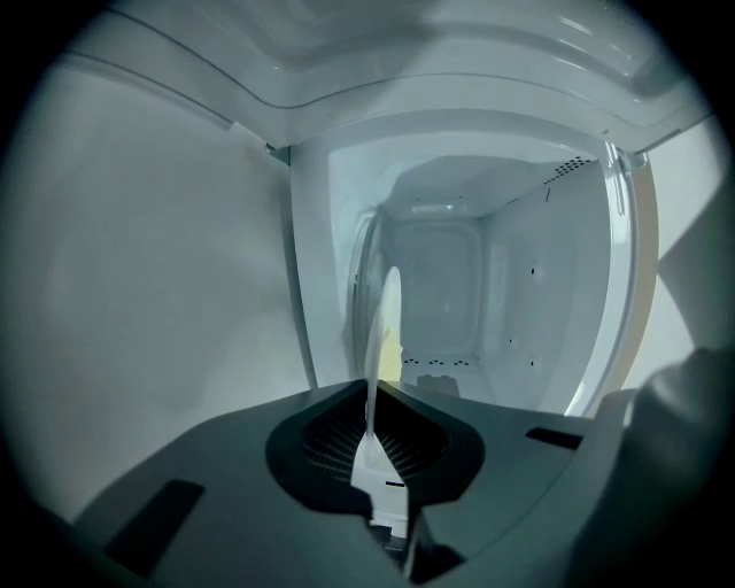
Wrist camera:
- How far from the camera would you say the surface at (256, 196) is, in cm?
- 10 cm
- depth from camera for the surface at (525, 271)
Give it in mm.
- 181 mm
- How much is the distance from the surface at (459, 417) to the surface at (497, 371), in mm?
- 263 mm
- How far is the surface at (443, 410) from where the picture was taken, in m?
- 0.06 m
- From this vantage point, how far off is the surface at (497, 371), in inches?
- 9 in
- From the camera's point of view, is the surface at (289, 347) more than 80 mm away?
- yes
